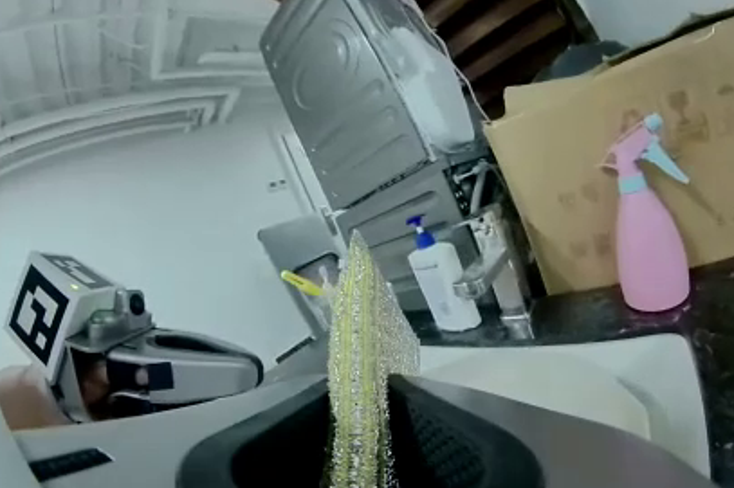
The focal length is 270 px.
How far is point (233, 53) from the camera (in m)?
1.637
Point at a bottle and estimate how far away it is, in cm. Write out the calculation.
Location: (435, 262)
Edges: (419, 282), (461, 264)
Size in pixels = √((461 − 419)² + (282 − 264)²) = 46 px
Real size ≈ 7.4 cm
Depth = focal length × real size / size in pixels = 270 × 7.4 / 46 = 43.4 cm
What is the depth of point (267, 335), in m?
2.064
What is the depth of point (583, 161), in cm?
28.2
